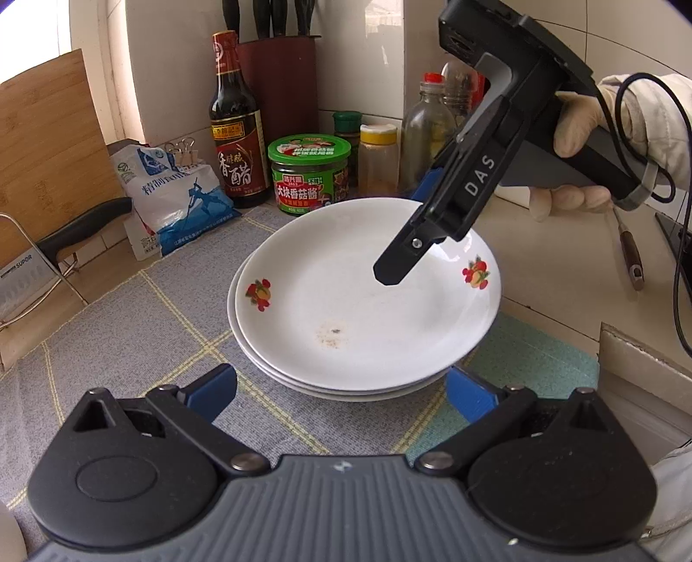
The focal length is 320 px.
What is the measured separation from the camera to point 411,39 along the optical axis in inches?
12.22

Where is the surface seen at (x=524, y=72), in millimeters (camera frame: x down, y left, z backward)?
(-109, -91, -115)

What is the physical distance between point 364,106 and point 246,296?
33.9 cm

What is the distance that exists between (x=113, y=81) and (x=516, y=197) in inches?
25.28

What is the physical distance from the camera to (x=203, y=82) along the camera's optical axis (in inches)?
14.58

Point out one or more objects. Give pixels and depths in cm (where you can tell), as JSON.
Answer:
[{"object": "salt bag", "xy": [173, 194], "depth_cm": 33.0}, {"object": "green-lidded jar", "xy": [309, 173], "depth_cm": 34.7}, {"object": "vinegar bottle", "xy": [234, 125], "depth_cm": 34.0}, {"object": "grey mat", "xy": [130, 329], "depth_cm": 24.9}, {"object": "top plate", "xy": [368, 302]}]

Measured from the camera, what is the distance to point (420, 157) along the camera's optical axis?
346 millimetres

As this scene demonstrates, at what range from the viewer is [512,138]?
121mm

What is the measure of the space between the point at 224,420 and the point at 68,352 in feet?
0.635

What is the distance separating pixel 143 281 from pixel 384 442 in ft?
0.942

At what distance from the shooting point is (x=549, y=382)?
195mm

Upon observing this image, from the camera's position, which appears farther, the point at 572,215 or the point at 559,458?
the point at 572,215

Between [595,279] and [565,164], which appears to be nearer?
[565,164]

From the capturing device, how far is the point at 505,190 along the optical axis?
0.411m

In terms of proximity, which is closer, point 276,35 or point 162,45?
point 162,45

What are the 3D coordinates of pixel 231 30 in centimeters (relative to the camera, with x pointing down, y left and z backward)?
(-31.2, 13.3, -27.6)

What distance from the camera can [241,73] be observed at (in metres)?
0.322

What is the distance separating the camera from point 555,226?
37.1 cm
